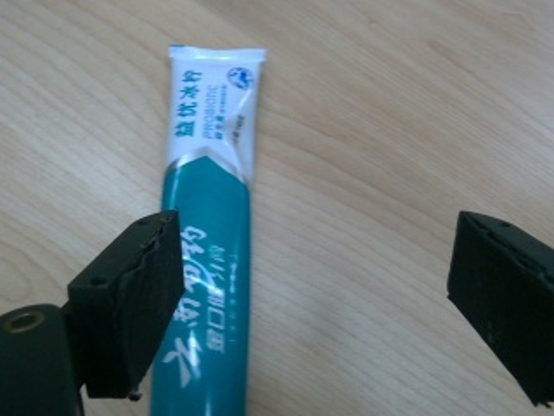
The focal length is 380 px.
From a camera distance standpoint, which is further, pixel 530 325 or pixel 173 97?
pixel 173 97

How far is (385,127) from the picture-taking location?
0.626ft

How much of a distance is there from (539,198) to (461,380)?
0.10 meters

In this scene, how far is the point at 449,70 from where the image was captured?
0.21 meters

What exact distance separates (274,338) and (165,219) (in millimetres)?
79

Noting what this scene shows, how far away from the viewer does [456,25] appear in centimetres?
22.5

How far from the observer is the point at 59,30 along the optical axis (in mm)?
187

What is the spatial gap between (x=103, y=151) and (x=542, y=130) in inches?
8.93

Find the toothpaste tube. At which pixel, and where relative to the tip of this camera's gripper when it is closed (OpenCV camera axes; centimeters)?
(212, 215), offset (-3.5, -0.4, 2.9)

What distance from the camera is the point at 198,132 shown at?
15.3 cm

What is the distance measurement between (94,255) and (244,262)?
61 mm

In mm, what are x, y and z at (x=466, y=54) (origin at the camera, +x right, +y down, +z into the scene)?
(111, -90, 217)

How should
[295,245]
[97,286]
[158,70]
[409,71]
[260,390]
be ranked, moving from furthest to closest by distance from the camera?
[409,71]
[158,70]
[295,245]
[260,390]
[97,286]

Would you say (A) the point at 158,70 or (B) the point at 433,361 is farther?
(A) the point at 158,70

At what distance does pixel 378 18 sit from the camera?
8.58 inches

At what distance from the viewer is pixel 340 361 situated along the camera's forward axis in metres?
0.15

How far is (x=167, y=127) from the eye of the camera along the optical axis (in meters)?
0.17

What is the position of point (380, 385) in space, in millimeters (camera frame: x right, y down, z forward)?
(40, 69, 146)
